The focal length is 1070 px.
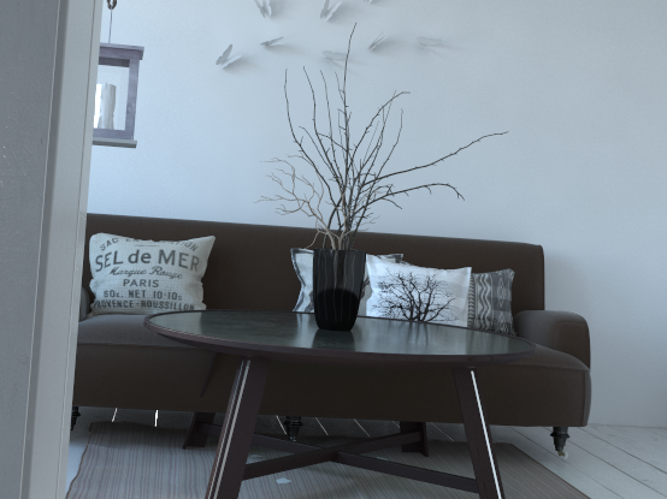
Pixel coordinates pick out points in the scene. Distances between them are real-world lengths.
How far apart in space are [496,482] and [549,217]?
2043mm

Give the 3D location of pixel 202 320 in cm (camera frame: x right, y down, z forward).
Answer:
(-44, 24, 362)

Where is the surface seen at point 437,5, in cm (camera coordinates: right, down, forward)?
(49, -114, 495)

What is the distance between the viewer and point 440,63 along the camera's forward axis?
4958 millimetres

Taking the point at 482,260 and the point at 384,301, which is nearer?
the point at 384,301

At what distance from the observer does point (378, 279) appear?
440cm

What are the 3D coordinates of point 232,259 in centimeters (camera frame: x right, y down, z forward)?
(-43, 4, 457)

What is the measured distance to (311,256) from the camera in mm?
4440

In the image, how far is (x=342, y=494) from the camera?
3418mm

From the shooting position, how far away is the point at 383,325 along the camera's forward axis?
12.9 feet

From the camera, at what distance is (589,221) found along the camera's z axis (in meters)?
5.08

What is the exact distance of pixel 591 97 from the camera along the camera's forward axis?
507 cm

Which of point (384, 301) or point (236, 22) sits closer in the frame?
point (384, 301)

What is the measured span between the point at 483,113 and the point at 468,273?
2.94ft

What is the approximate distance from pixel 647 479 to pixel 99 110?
2368 millimetres

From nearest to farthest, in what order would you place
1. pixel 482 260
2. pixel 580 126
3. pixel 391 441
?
pixel 391 441 < pixel 482 260 < pixel 580 126

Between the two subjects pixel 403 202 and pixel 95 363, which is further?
pixel 403 202

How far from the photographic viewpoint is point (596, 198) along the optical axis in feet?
16.7

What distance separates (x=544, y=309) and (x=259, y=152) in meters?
1.46

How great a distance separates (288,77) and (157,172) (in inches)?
29.1

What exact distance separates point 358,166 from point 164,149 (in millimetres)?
888

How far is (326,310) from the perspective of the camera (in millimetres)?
3553

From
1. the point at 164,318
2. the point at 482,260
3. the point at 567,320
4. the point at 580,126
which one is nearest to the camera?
the point at 164,318
